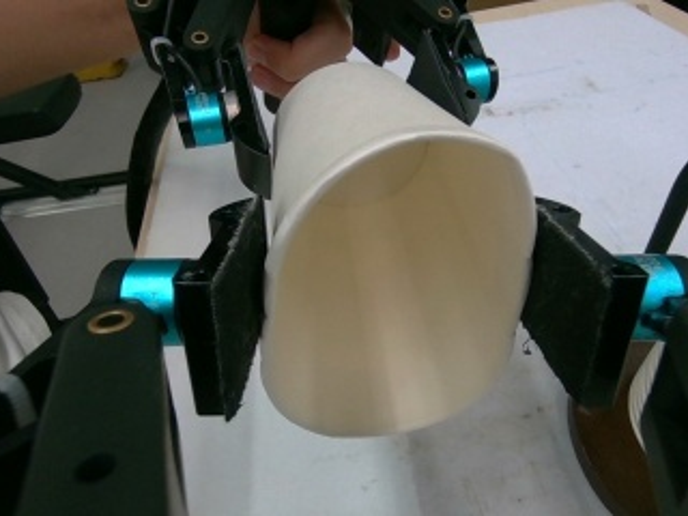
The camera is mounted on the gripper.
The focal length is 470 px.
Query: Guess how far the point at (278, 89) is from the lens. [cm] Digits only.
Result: 21.7
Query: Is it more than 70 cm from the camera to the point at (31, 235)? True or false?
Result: true
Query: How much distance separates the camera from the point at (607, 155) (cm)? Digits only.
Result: 33.4
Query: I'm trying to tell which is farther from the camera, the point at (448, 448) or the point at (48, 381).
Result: point at (448, 448)
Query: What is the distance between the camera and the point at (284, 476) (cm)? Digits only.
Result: 20.6
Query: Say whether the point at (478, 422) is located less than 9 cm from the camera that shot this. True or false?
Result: false
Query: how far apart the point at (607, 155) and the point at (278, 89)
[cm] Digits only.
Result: 25.0
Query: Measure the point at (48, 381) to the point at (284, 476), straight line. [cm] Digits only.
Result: 15.8
